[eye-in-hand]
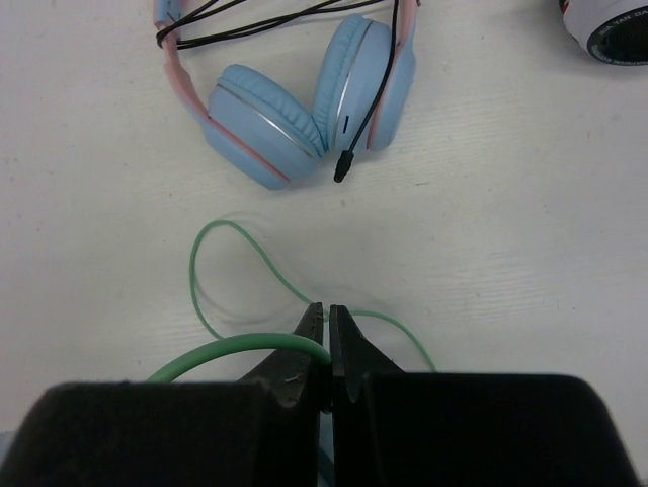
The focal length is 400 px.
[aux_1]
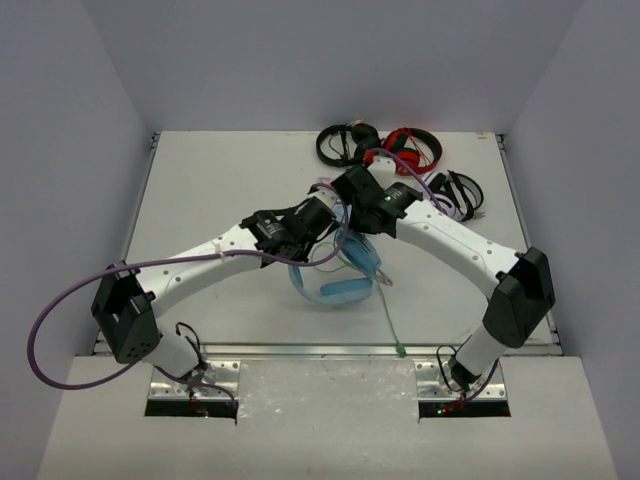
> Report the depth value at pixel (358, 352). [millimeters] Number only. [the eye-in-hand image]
93
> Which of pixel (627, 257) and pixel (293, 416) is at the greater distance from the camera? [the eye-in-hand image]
pixel (627, 257)
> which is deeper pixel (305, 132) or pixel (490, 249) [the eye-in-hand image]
pixel (490, 249)
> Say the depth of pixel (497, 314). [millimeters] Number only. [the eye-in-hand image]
315
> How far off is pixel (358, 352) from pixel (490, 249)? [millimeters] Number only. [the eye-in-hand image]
247
